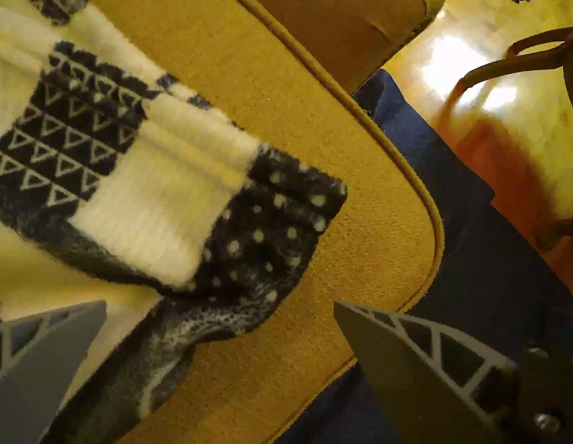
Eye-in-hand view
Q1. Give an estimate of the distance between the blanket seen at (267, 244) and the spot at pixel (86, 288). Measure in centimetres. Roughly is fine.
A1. Roughly 7 cm.

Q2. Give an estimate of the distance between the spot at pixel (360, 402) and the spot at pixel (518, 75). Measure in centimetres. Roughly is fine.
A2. Roughly 124 cm.

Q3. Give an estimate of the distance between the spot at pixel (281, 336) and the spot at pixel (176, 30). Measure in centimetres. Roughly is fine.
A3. Roughly 18 cm.

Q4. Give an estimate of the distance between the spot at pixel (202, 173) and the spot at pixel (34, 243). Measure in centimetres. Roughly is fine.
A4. Roughly 6 cm.

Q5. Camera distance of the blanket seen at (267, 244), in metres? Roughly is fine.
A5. Somewhere near 0.12 m.

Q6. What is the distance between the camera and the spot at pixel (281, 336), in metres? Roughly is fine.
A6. Its depth is about 0.18 m.

